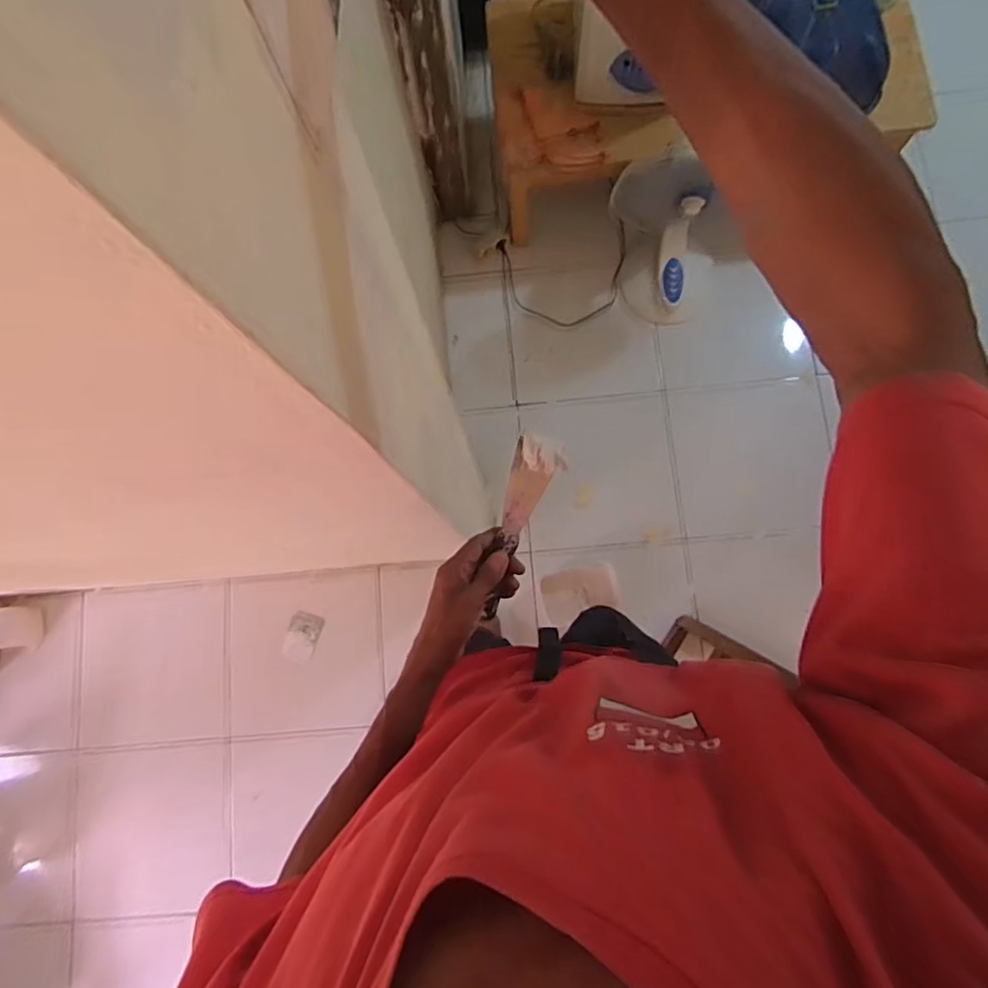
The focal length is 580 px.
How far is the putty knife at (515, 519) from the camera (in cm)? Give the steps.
Edges: (533, 437), (487, 621)
Real span across the line of sight ≈ 19.4 cm
Span in the image = √((533 - 487)² + (621 - 437)²) = 190 px
Depth = focal length × real span / span in the image = 580 × 19.4 / 190 = 59.2 cm
